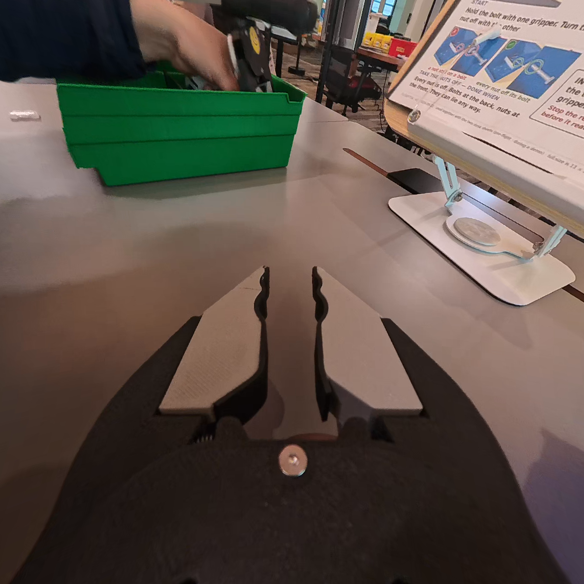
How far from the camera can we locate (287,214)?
32.5 cm

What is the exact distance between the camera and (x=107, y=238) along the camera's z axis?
0.247 m

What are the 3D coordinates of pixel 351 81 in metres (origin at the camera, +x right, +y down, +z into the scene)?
(0.578, -2.043, 2.380)

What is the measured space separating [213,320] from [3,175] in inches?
15.60

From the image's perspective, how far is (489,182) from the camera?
234 millimetres

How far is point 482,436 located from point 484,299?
0.276 metres

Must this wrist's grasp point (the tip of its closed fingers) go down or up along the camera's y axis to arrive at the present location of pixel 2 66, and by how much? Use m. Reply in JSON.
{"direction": "up", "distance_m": 0.217}

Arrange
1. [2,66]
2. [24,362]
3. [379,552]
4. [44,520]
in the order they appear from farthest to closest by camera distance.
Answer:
[2,66] > [24,362] > [44,520] > [379,552]

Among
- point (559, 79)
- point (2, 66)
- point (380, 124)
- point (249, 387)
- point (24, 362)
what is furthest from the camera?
point (380, 124)

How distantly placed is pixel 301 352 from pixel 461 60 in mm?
336

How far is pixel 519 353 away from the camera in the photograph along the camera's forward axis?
231 millimetres

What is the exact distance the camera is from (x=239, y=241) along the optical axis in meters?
0.275

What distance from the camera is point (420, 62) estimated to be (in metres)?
0.281

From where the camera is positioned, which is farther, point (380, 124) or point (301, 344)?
point (380, 124)

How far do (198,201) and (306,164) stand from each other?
0.222 metres

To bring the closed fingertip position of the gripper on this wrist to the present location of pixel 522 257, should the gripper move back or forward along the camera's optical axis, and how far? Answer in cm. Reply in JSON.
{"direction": "forward", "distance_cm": 17.4}

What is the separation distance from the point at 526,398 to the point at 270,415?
0.688ft

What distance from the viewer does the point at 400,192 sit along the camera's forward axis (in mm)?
420

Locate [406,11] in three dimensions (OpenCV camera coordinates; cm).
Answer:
(219.5, -535.8, 468.4)

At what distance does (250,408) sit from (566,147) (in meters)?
0.302

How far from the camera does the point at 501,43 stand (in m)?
0.232

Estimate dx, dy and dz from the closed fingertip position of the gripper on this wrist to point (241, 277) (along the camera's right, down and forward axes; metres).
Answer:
(-0.049, 0.000, 0.088)

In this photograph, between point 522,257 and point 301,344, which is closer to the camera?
point 301,344

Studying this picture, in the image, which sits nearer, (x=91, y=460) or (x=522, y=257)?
(x=91, y=460)

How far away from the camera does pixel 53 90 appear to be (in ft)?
1.607

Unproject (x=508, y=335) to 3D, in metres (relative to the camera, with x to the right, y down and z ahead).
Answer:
(0.215, 0.043, 0.243)

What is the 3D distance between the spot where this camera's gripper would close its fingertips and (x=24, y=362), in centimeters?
18.9
